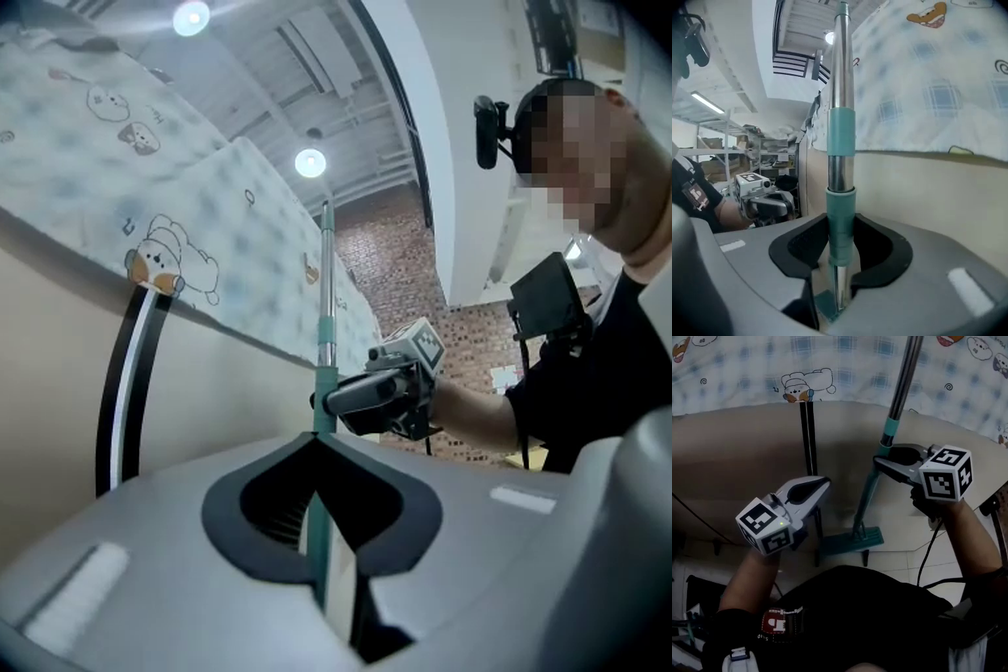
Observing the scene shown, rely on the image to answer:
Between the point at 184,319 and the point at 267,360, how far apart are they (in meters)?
0.136

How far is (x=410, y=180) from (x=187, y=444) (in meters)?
4.853

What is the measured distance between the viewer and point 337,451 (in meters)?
0.089

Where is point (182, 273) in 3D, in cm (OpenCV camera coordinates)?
(-15.8, -6.6, 16.5)

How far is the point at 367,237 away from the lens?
10.494 feet

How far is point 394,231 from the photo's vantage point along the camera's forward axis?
3035 millimetres

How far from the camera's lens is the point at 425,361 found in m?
0.262

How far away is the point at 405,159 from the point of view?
3057 mm

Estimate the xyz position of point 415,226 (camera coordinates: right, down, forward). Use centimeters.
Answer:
(131.8, -176.9, 292.9)

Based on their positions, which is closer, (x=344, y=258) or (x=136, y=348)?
(x=136, y=348)

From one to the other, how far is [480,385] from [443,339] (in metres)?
0.661

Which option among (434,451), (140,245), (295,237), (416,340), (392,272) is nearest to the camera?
(140,245)

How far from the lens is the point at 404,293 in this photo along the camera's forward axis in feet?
8.604

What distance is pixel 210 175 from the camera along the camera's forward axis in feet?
0.665

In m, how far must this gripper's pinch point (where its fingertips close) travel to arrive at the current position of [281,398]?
0.213

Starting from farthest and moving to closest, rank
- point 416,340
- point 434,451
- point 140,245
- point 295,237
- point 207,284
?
point 434,451
point 295,237
point 416,340
point 207,284
point 140,245

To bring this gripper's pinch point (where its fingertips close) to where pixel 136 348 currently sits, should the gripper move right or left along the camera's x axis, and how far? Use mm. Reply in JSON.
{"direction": "left", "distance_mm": 175}

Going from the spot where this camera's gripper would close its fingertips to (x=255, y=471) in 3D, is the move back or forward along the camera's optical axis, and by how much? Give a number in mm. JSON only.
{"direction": "back", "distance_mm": 46}

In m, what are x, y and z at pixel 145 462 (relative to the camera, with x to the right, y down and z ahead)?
(-0.168, 0.116, 0.112)

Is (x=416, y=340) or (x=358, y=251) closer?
(x=416, y=340)

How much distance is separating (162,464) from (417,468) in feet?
0.704

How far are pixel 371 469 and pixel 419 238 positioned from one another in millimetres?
3421

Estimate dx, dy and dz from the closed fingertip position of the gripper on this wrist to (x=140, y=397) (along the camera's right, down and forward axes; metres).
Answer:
(-0.169, 0.002, 0.016)

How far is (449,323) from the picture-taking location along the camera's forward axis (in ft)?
7.480

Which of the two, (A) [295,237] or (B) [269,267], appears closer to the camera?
(B) [269,267]

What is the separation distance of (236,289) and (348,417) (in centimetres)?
23.9

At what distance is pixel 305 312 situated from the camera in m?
0.388
